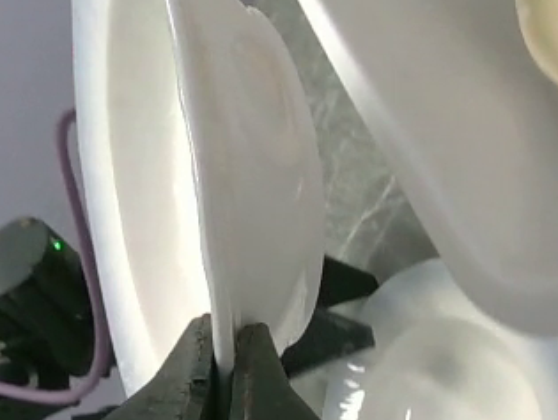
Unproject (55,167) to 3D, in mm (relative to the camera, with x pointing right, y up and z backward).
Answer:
(-260, 49, -802)

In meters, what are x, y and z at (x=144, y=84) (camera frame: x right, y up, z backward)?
(-0.045, 0.042, -0.234)

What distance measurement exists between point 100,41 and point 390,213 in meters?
0.321

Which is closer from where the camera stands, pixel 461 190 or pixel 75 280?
pixel 461 190

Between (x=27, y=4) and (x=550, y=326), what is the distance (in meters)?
0.711

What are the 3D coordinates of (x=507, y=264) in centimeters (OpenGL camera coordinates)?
(6.3, -1.5, -19.3)

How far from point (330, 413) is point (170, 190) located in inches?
10.53

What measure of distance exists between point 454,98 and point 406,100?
0.028 meters

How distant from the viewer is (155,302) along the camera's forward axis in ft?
0.797

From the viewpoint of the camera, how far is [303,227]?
0.162 meters

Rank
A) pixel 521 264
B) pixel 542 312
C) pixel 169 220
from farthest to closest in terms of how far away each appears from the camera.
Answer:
pixel 169 220 → pixel 521 264 → pixel 542 312

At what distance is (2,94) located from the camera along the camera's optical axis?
0.760m

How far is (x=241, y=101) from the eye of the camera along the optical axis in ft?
0.484

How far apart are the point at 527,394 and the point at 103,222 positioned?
23.2cm

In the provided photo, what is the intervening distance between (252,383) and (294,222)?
6.2cm

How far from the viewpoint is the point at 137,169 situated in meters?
0.249

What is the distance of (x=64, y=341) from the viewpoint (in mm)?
415

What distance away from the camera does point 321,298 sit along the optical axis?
0.484m

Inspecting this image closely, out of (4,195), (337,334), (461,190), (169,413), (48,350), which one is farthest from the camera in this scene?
(4,195)

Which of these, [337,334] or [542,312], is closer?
[542,312]

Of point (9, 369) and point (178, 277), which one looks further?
point (9, 369)

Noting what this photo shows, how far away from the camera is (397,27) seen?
12.34 inches

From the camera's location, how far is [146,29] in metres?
0.220
